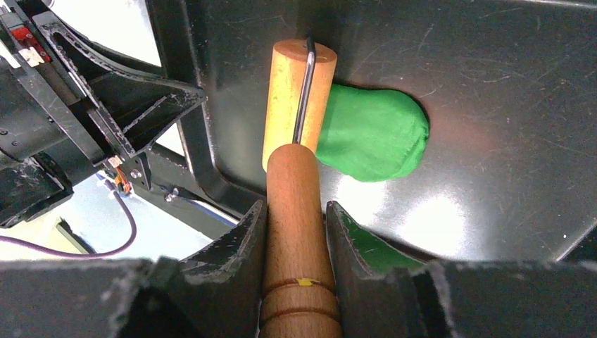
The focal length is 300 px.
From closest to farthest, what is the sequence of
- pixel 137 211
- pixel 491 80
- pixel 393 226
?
pixel 491 80 → pixel 393 226 → pixel 137 211

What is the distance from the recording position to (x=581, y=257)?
19.8cm

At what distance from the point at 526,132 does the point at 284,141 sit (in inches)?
5.78

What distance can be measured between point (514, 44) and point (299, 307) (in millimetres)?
167

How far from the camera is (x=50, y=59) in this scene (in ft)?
0.563

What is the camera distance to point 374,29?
183 millimetres

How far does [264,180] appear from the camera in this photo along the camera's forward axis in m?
0.314

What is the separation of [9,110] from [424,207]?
282 millimetres

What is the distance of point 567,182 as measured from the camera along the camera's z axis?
181 mm

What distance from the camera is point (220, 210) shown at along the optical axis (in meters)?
0.384

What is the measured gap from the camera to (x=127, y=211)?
0.497 meters

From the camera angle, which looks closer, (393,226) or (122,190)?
(393,226)

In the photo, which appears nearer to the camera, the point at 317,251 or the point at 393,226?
the point at 317,251

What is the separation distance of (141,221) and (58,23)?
423mm

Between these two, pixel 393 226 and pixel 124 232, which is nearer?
pixel 393 226

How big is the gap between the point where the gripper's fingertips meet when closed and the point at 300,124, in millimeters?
48

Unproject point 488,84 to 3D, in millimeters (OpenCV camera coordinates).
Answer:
(107, -48, 171)

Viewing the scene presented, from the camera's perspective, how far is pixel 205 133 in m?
0.313

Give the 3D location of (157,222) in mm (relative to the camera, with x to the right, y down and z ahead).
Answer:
(-235, 86, 493)

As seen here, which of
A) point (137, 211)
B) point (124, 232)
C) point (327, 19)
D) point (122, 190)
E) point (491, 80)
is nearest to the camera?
point (491, 80)

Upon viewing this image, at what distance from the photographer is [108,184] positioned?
0.498 m

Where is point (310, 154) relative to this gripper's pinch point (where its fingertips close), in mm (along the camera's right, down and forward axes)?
(6, -26, 12)

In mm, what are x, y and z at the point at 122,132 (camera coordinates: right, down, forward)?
(-129, -26, 217)

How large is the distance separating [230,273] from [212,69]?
0.228 m

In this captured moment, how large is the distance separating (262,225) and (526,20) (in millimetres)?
161

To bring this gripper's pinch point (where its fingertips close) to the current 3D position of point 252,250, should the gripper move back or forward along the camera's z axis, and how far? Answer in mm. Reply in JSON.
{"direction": "back", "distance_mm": 55}

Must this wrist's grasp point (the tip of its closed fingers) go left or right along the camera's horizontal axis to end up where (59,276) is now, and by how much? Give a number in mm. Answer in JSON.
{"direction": "left", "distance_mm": 27}
